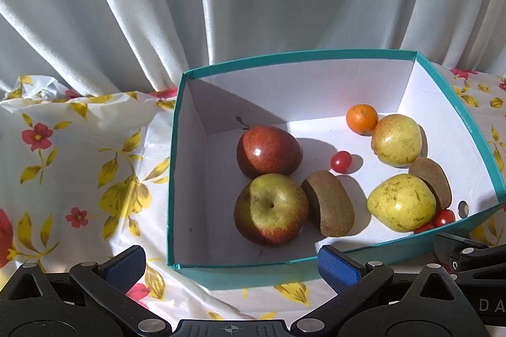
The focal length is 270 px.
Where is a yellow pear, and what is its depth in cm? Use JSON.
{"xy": [396, 139], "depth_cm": 25.0}
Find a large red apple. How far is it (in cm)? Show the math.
Position in the image: (266, 148)
Endpoints: (236, 153), (301, 148)
Size in pixels = √((301 − 236)² + (153 − 148)²) = 65 px
Real size ≈ 6.7 cm
Depth = focal length × real size ÷ size in pixels = 270 × 6.7 ÷ 65 = 27.8 cm
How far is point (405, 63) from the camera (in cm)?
25.1
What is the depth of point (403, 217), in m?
0.211
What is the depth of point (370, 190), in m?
0.277
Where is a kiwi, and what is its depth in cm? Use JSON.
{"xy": [330, 205], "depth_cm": 24.1}
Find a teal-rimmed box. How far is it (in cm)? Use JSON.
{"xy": [275, 88], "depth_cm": 29.6}
